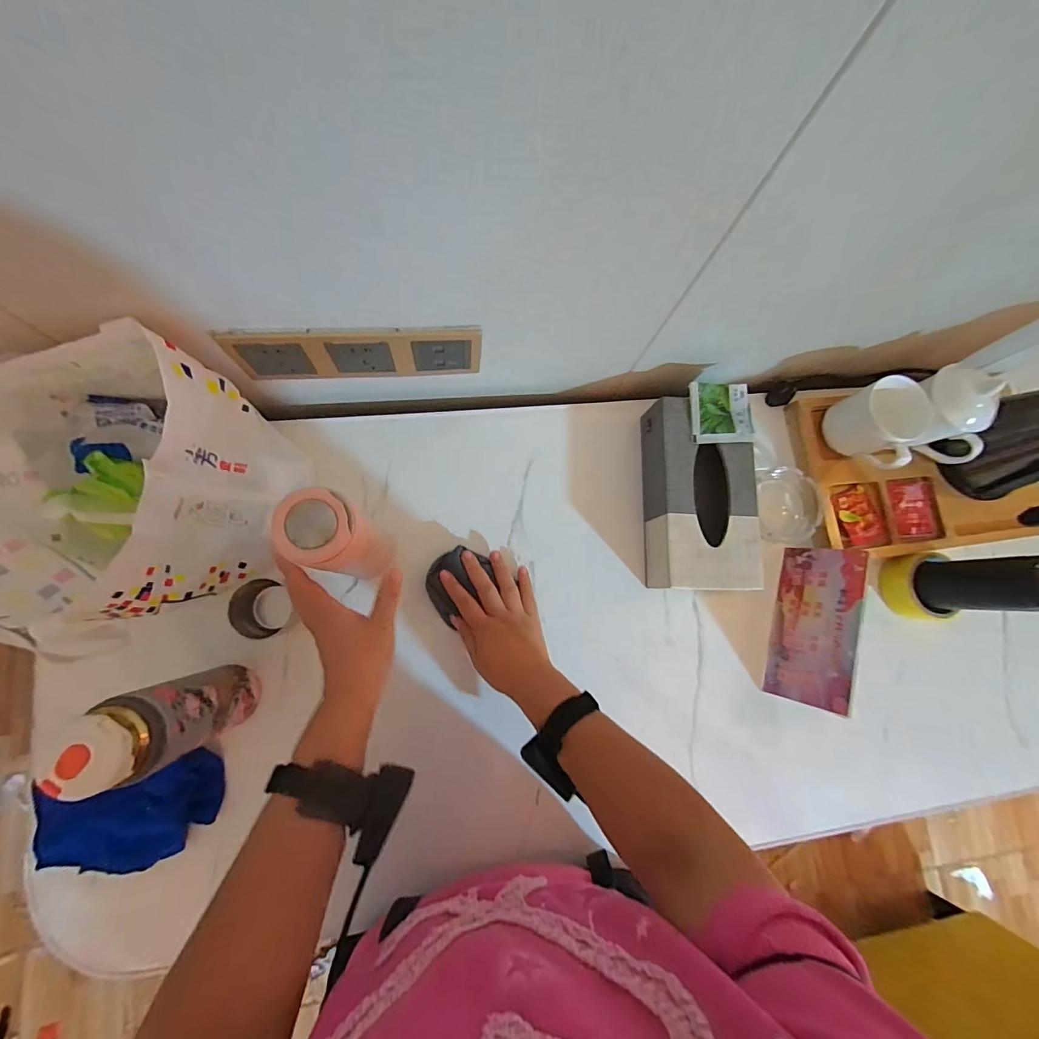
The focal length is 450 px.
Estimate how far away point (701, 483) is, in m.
0.554
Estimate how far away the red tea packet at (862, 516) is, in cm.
62.5
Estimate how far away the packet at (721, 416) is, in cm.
57.3
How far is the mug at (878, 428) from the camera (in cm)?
59.6
